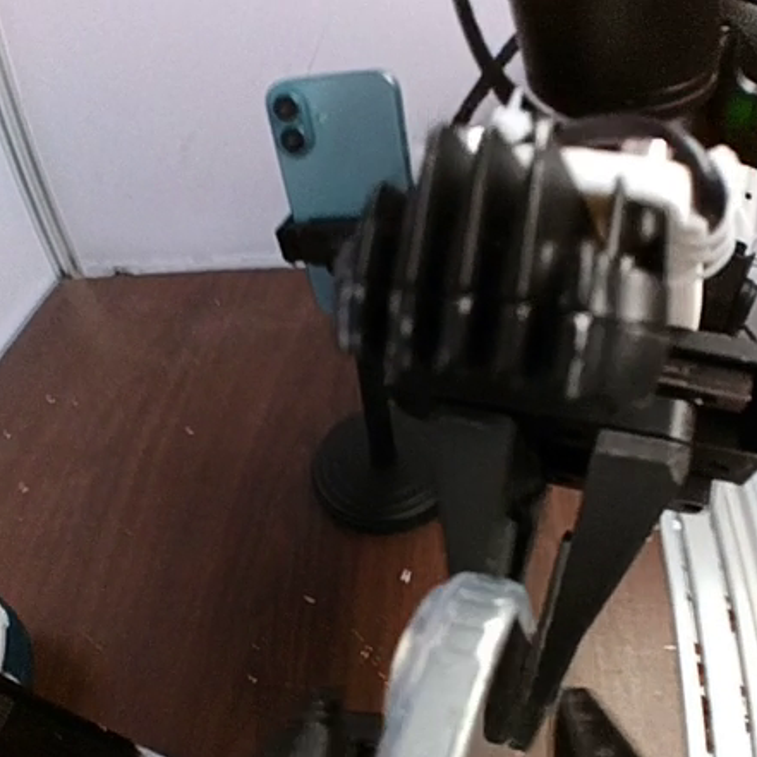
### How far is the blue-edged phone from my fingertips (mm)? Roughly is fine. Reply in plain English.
260 mm, roughly.

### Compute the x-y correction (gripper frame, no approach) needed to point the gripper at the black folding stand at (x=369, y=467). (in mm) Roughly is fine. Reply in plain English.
It's 60 mm left and 123 mm down.

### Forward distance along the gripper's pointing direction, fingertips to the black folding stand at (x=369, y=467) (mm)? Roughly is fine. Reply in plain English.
Looks like 310 mm.

